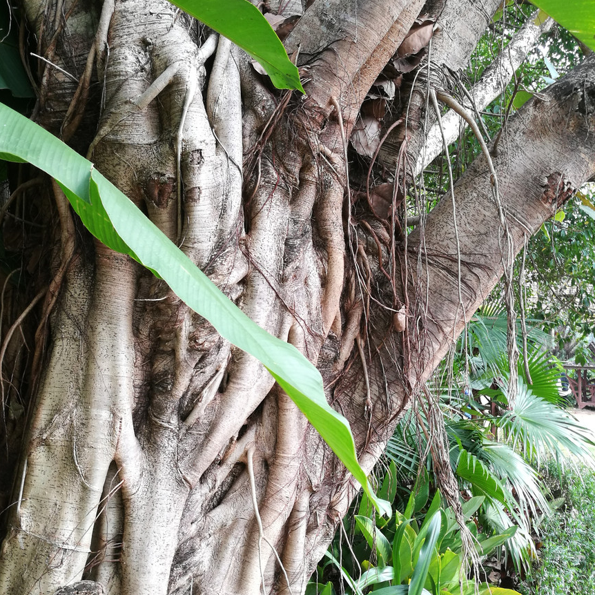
Input: Given the thin hanging root at pixel 506,242 and the broad green leaf at pixel 415,594, return the one closer to the camera.
Output: It looks like the thin hanging root is nearer.
Input: Estimate the camera's range to the large tree branch at pixel 483,90. [m] No need to be exact.
Output: Its depth is about 1.8 m.
